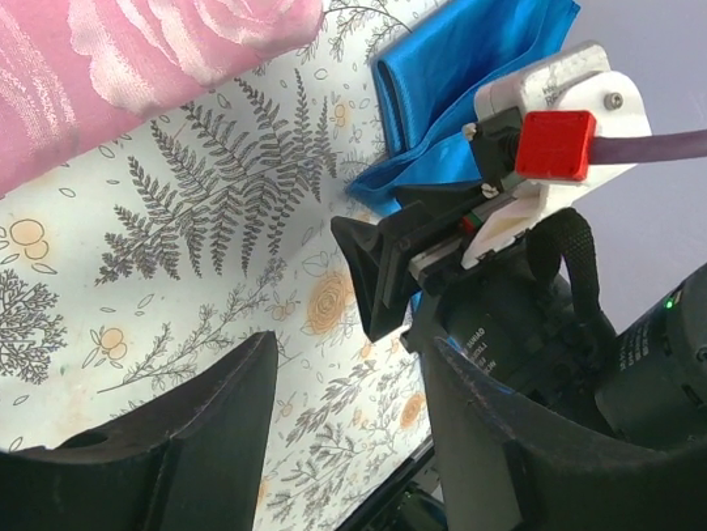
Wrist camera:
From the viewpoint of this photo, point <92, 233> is 0.205 m away.
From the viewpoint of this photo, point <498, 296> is 0.215 m away.
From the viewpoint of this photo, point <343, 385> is 0.394 m away.
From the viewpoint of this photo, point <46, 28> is 0.159 m away.
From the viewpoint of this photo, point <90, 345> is 0.217 m away.
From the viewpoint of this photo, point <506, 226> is 0.190 m away.
